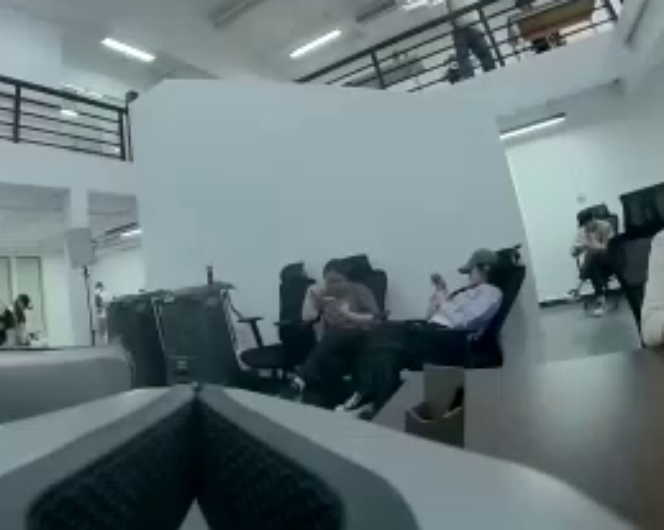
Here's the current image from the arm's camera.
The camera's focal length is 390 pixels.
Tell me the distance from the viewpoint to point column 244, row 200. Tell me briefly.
Along the camera's viewing axis, point column 244, row 200 is 144.8 in out.

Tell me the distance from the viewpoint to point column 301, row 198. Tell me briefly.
Along the camera's viewing axis, point column 301, row 198 is 135.7 in out.

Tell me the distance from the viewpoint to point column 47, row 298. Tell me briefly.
Along the camera's viewing axis, point column 47, row 298 is 266.1 in out.

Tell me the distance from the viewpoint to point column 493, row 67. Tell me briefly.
Along the camera's viewing axis, point column 493, row 67 is 176.4 in out.

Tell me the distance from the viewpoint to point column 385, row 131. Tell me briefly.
Along the camera's viewing axis, point column 385, row 131 is 124.5 in out.

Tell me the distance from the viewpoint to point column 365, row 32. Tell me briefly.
Along the camera's viewing axis, point column 365, row 32 is 284.9 in out.

